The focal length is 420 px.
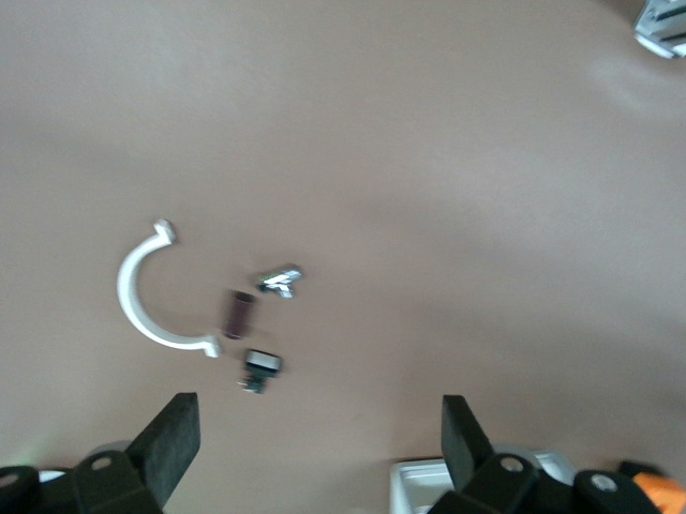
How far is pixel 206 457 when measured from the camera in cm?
65.7

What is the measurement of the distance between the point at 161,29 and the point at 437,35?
0.327 meters

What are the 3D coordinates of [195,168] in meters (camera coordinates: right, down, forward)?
(-0.192, -0.118, 0.527)

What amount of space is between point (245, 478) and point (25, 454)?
33.5cm

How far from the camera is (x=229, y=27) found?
0.483m

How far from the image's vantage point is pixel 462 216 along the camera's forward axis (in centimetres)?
57.2

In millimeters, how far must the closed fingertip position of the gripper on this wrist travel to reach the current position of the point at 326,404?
506

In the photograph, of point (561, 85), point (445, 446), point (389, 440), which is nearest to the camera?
point (445, 446)

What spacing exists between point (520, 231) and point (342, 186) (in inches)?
10.23

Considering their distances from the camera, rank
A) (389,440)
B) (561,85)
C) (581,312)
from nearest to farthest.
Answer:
1. (561,85)
2. (581,312)
3. (389,440)

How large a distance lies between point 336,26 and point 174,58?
195 mm

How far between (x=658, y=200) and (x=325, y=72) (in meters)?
0.500

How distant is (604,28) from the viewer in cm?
51.5

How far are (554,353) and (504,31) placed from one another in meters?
0.471

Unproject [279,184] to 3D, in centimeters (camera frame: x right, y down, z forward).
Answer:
(-8.7, -10.0, 54.1)

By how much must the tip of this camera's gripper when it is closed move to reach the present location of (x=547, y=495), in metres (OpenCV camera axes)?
(0.059, -0.005, -0.064)

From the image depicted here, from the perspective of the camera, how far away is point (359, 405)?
2.131 feet

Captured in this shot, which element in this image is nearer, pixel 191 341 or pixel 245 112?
pixel 245 112

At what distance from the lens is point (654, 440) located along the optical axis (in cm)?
71.8

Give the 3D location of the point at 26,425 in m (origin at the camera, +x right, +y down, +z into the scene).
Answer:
(-0.478, 0.245, 0.616)

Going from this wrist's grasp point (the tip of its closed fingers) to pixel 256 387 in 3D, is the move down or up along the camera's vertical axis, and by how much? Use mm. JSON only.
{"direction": "down", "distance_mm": 123}

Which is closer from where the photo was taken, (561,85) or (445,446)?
(445,446)

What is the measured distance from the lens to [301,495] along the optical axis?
69.4 centimetres

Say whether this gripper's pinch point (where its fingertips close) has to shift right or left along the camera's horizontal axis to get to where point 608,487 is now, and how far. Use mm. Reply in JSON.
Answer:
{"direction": "right", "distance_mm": 70}

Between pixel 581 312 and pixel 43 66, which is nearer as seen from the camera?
pixel 43 66

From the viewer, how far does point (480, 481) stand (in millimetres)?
100

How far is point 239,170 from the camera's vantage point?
0.531m
